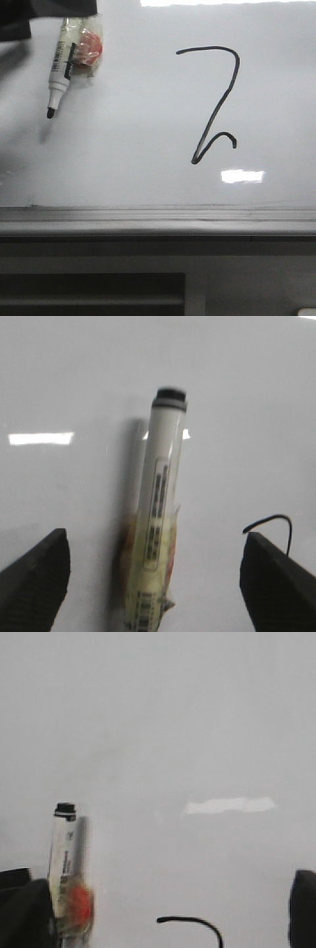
The horizontal offset in the image from the tool tip to the pen at column 64, row 850 is 7.6 cm to the left.
The forward distance from the fingertips along the approach axis to the pen at column 64, row 850 is 20.7 cm.
